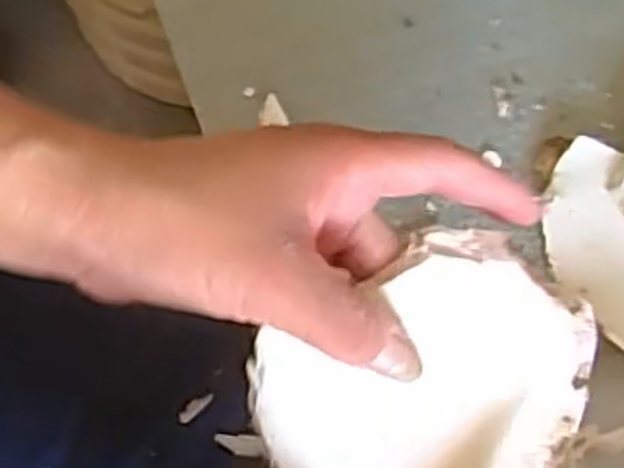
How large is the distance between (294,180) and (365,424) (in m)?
0.08

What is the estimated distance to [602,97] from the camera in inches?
17.35

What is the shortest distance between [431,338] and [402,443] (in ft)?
0.11

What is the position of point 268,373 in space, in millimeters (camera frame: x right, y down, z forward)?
(-13, 43, 299)

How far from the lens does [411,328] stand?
0.980 feet

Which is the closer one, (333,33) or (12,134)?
(12,134)

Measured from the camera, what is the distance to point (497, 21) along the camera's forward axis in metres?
0.46

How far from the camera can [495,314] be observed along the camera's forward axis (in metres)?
0.30

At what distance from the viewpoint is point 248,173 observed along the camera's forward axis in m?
0.27

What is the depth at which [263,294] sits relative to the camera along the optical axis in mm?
267

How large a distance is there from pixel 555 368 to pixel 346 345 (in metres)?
0.07

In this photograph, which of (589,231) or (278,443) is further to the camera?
(589,231)

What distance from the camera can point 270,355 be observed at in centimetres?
30.0

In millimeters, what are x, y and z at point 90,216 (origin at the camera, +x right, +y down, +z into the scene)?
(-60, -5, 265)

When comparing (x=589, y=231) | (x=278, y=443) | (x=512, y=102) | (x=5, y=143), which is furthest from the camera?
(x=512, y=102)

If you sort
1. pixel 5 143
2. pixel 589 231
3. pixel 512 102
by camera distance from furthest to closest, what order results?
pixel 512 102
pixel 589 231
pixel 5 143

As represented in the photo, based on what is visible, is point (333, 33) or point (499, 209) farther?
point (333, 33)

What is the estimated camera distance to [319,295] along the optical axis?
0.884ft

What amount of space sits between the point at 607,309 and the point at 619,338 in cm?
1.3

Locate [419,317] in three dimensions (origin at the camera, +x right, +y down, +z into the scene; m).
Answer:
(0.034, 0.026, 0.299)

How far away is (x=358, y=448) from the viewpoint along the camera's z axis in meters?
0.29

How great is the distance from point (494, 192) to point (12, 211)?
150mm
